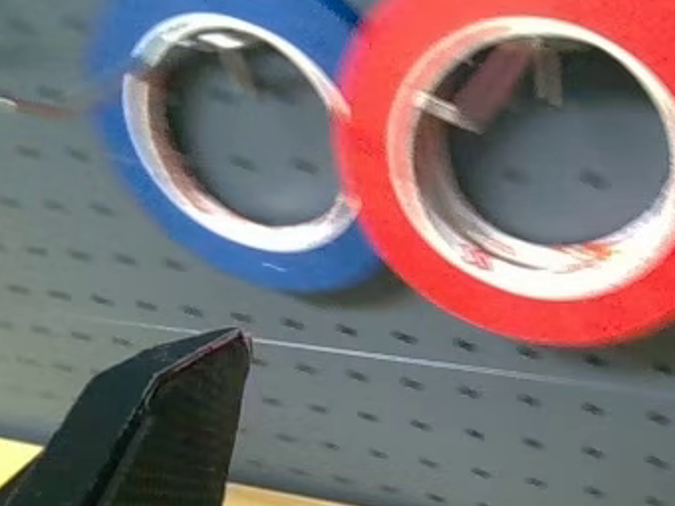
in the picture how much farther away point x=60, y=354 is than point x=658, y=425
0.129 metres
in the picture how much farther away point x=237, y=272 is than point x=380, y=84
0.083 metres
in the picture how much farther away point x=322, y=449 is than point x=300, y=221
0.100 metres
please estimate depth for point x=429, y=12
0.201 metres
